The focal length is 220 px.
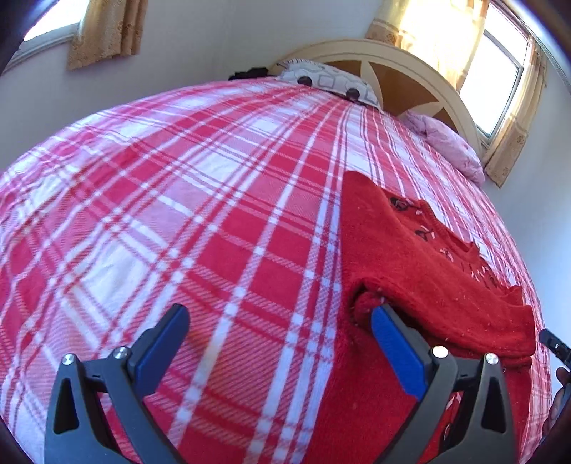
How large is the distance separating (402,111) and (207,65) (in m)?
1.560

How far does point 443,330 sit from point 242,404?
15.4cm

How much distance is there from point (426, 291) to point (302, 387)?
116 mm

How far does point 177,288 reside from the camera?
0.127 metres

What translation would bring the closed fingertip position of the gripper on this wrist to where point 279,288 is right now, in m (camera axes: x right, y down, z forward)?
(0.001, -0.004, 0.019)

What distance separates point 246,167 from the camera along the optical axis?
238 millimetres

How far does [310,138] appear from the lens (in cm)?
34.7

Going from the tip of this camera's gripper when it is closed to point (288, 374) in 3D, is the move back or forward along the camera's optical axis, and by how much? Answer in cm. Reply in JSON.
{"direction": "back", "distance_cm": 2.0}

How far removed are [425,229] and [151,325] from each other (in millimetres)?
318

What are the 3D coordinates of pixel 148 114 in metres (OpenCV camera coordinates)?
(-0.231, -0.228, 0.283)

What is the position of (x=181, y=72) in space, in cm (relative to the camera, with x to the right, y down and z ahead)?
(-69.5, -122.2, 108.2)

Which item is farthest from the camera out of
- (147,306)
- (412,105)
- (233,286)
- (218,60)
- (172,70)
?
(218,60)

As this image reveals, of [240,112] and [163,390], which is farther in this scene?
[240,112]

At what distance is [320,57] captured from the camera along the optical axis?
44.99 inches

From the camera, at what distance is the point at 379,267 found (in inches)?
5.48

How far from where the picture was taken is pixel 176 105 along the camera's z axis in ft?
1.080

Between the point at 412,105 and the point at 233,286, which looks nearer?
the point at 233,286

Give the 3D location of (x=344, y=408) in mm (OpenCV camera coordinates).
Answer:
(38, 96, 96)

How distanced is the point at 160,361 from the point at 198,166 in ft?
0.658

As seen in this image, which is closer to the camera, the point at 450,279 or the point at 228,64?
the point at 450,279

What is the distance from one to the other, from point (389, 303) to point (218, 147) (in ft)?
0.833

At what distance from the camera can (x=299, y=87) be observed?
0.830 m

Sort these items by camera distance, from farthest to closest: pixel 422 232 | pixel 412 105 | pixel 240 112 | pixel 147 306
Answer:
pixel 412 105, pixel 240 112, pixel 422 232, pixel 147 306

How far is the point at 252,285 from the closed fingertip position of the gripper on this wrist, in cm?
2.4

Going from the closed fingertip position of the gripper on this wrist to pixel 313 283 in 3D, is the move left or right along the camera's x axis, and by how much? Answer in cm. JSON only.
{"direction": "right", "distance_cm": 2.6}

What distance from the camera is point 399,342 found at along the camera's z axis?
0.078 m

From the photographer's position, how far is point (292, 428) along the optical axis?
0.089 m
